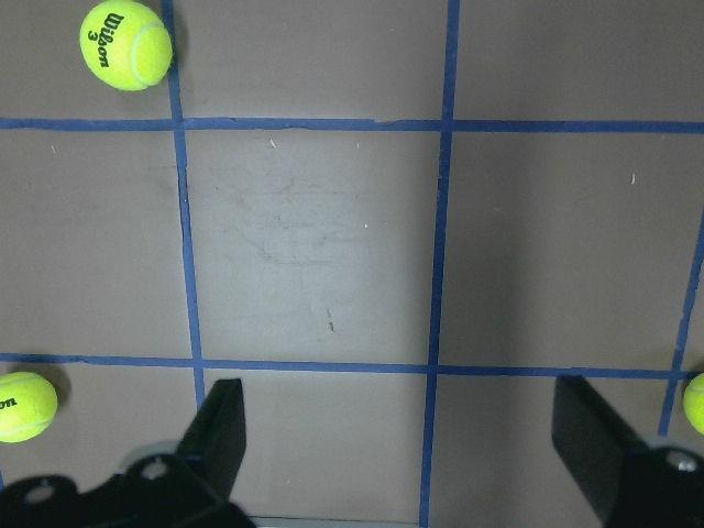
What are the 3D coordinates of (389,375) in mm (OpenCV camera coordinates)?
(30, 117, 529)

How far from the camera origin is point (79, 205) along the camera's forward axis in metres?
0.489

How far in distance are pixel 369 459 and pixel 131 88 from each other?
43.0cm

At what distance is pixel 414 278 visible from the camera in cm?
49.8

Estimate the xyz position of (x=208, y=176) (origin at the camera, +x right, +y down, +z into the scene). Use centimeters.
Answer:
(-14.1, -7.9, 47.6)

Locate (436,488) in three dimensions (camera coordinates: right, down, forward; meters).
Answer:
(0.083, 0.250, 0.567)

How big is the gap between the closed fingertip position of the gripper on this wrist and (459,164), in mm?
339

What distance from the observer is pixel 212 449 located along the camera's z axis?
0.115 meters

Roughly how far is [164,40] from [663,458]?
0.436 metres

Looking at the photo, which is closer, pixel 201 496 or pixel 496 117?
pixel 201 496

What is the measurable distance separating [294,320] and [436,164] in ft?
0.674

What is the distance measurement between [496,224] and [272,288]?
0.224 metres

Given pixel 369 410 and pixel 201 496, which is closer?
pixel 201 496

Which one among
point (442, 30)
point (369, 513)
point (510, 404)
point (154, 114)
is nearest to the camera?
point (442, 30)

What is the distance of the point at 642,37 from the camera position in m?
0.427

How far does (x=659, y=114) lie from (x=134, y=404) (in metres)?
0.584

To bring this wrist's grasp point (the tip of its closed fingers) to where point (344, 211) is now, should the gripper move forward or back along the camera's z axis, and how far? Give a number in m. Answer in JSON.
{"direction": "forward", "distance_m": 0.322}

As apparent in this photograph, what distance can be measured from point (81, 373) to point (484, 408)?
425 millimetres

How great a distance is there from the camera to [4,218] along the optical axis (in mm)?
495

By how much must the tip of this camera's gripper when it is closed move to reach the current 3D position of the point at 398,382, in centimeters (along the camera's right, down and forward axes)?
(2.7, 8.5, 37.1)

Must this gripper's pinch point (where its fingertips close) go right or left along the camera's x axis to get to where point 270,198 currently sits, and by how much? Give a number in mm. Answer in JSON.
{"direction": "left", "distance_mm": 96}

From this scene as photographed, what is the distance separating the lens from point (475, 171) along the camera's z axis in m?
0.465

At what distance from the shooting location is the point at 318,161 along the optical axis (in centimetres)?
46.8

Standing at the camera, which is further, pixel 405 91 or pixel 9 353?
pixel 9 353

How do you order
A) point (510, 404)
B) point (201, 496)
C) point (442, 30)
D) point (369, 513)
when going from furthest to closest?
point (369, 513), point (510, 404), point (442, 30), point (201, 496)

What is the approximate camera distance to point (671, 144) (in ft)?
1.480

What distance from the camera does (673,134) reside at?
0.449 m
